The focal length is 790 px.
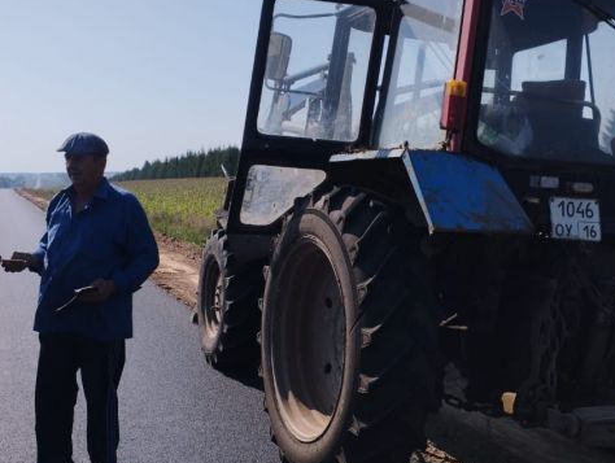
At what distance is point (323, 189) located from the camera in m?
4.04

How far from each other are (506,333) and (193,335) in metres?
4.31

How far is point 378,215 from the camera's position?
3.46 m

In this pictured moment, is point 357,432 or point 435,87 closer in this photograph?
point 357,432

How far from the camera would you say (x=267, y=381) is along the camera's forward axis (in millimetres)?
4258

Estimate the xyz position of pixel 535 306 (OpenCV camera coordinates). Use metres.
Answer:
(1.02, 0.34, 3.57)

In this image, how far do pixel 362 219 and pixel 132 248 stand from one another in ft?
3.64

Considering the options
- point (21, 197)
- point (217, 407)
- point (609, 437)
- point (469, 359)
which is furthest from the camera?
point (21, 197)

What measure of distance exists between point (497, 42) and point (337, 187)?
3.37 ft

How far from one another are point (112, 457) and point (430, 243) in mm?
1832

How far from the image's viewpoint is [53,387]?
12.3 ft

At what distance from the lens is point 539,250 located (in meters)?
3.78

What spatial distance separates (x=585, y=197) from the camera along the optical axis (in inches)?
149

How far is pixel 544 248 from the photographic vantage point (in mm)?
3757

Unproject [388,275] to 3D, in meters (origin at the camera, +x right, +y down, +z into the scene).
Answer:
(0.34, 0.19, 3.33)

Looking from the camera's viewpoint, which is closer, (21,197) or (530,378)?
(530,378)

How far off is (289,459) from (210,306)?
281 cm

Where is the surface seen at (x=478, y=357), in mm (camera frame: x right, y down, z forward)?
(831, 615, 3857)

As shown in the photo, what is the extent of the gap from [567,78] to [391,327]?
175 centimetres

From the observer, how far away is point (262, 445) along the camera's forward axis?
4466 millimetres

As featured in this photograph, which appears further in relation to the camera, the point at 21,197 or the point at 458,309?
the point at 21,197

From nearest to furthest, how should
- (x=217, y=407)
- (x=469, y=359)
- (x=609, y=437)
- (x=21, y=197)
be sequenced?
1. (x=609, y=437)
2. (x=469, y=359)
3. (x=217, y=407)
4. (x=21, y=197)

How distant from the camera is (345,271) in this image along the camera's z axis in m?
3.48
